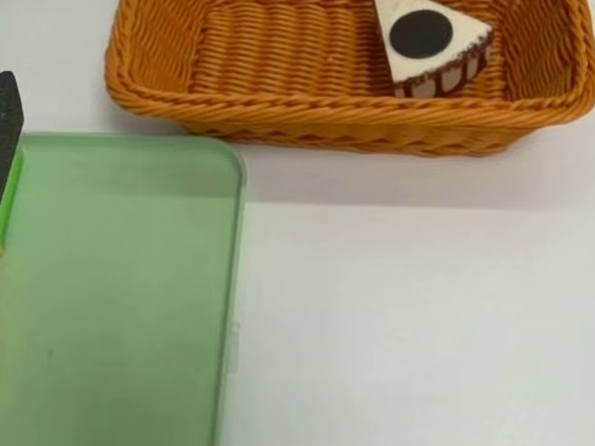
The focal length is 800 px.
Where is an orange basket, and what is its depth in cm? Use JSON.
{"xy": [243, 56], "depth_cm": 59.4}
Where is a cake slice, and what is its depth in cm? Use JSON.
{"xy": [434, 38], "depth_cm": 51.4}
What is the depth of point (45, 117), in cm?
58.5
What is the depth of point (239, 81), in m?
0.578
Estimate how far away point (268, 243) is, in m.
0.510
